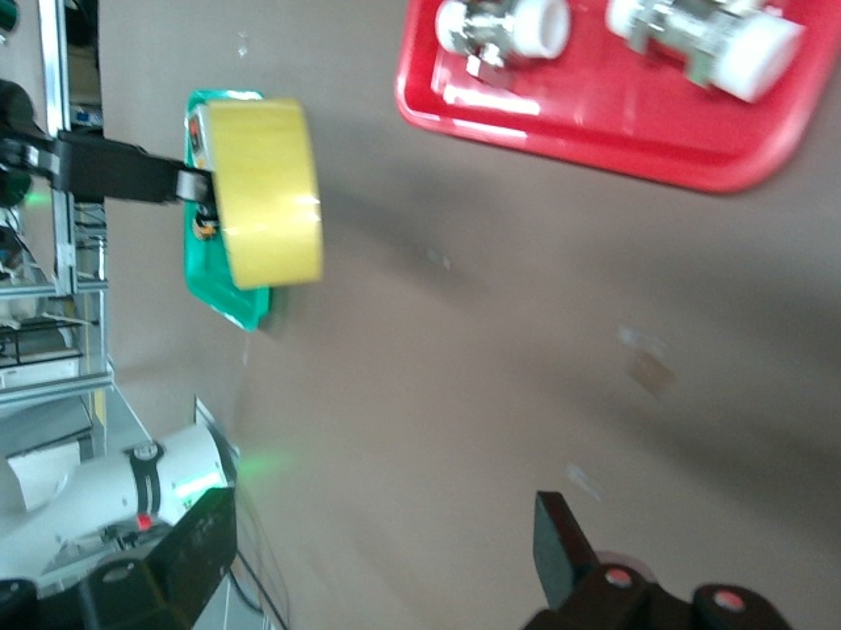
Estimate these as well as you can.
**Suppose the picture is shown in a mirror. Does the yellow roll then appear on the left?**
no

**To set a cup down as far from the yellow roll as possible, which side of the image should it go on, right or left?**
right

